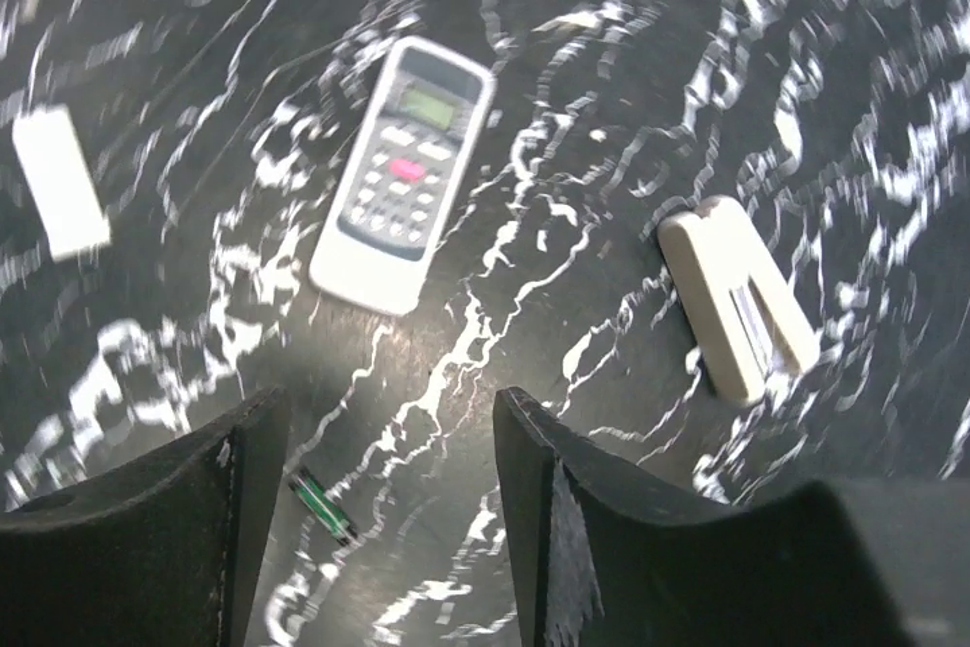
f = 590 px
[INFO] the small green battery lateral offset from jaws: Left: 5 cm.
[INFO] the remote control at column 423, row 121 distance from fingertips: 18 cm.
[INFO] end effector to the small green battery axial: 4 cm.
